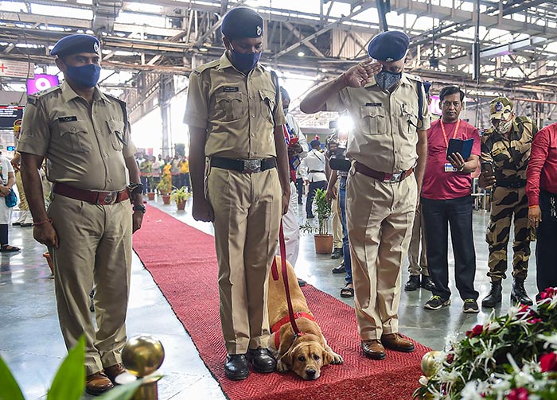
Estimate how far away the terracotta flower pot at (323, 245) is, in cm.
626.2
